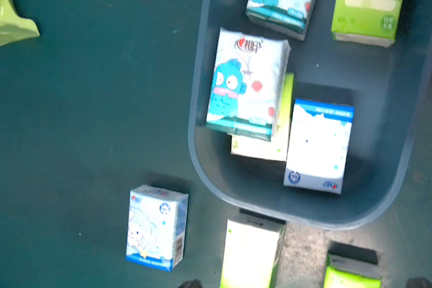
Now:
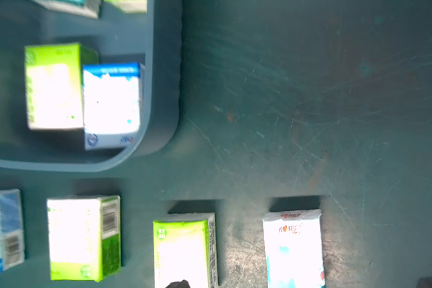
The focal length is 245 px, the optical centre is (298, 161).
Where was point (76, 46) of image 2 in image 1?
[291, 77]
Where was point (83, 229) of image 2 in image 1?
[260, 258]
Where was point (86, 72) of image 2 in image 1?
[298, 106]
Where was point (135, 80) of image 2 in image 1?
[349, 125]
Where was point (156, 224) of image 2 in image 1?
[331, 271]
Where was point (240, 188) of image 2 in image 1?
[410, 249]
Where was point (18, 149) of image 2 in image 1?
[226, 176]
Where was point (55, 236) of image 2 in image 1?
[231, 256]
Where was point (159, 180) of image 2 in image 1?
hidden
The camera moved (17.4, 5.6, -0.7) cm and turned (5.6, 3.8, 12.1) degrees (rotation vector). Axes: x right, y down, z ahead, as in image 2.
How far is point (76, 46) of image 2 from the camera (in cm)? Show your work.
In image 1: (291, 77)
Lens distortion: small, but non-square pixels can throw off triangulation
Depth by eye ≈ 23.0 cm
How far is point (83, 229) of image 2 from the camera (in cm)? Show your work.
In image 1: (260, 258)
Lens distortion: small, but non-square pixels can throw off triangulation
Depth by eye ≈ 23.2 cm
